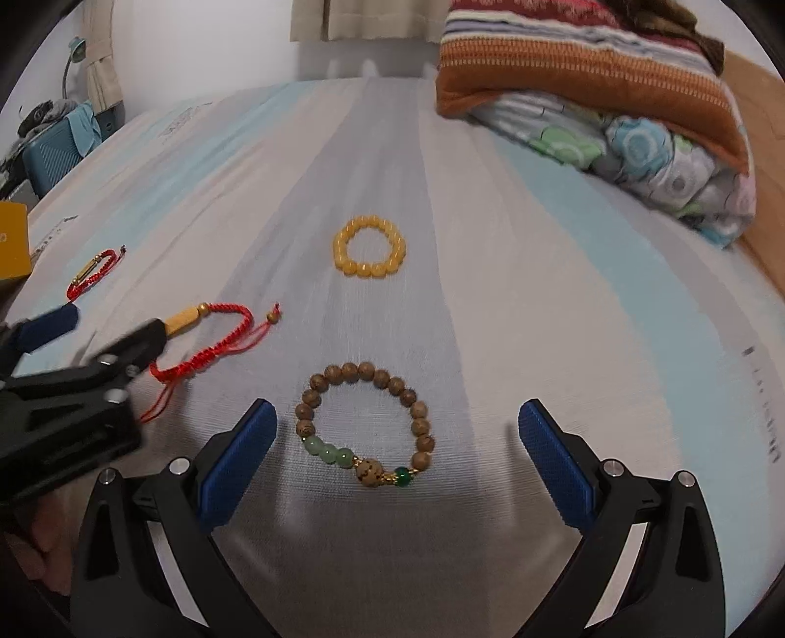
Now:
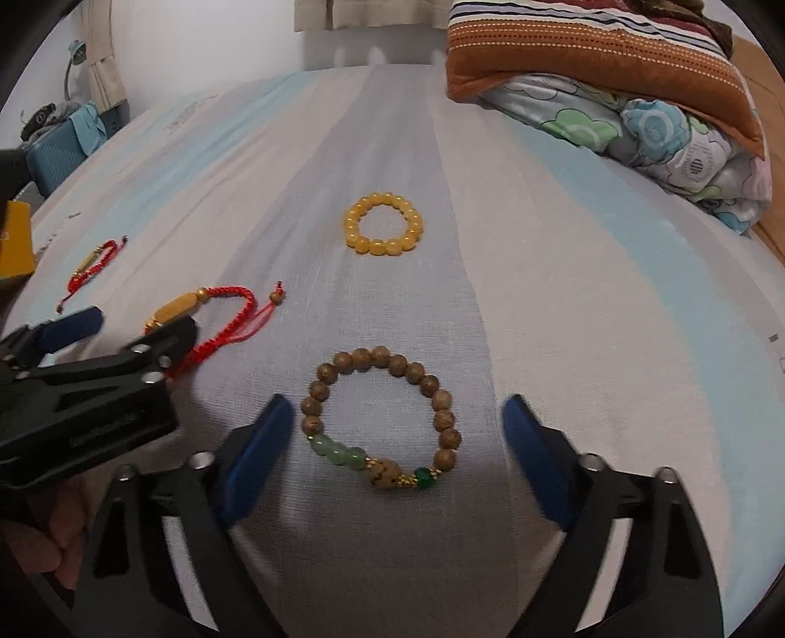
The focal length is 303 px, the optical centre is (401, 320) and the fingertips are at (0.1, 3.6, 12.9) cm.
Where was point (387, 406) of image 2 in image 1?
[372, 414]
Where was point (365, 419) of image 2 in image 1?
[352, 425]
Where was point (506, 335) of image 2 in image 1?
[478, 353]
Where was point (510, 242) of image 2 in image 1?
[487, 265]
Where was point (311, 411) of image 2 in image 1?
[305, 415]
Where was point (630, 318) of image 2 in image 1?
[598, 336]
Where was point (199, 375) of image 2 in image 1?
[199, 383]
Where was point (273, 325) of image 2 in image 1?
[269, 341]
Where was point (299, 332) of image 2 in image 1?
[293, 347]
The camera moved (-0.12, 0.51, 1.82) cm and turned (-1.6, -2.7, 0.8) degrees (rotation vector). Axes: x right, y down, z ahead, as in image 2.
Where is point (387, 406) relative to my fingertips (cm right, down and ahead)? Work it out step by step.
Match in image 1: (372, 414)
Lens distortion: small
Without the rotation = (372, 414) rotated by (1.6, 2.7, -0.8) degrees = (388, 405)
Parallax in x = 388 - 387 = 1 px, too small to triangulate
Depth by eye ≈ 11.5 cm
Right of the camera = (x - centre x) · depth / focal length = (387 - 401) · 11.5 / 303 = -0.5 cm
Down from the camera = (y - centre y) · depth / focal length = (406 - 320) · 11.5 / 303 = 3.3 cm
From the fingertips = (right, down, depth) - fingertips = (-0.5, 3.3, 11.5) - (0.1, 3.6, 12.9) = (-0.6, -0.3, -1.4) cm
Is that point where the fingertips would close? yes
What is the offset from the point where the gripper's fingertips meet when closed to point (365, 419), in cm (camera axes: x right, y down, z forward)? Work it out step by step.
Match in image 1: (352, 425)
Lens distortion: small
Without the rotation = (352, 425) rotated by (1.6, 2.7, -0.8) degrees = (368, 416)
Parallax in x = 368 - 365 = 3 px, too small to triangulate
Depth by eye ≈ 11.1 cm
Right of the camera ≈ -1.4 cm
Down from the camera ≈ 3.8 cm
From the fingertips = (right, down, depth) - fingertips = (-1.4, 3.8, 11.1) - (0.1, 3.6, 12.9) = (-1.5, 0.2, -1.8) cm
Is that point where the fingertips would close? yes
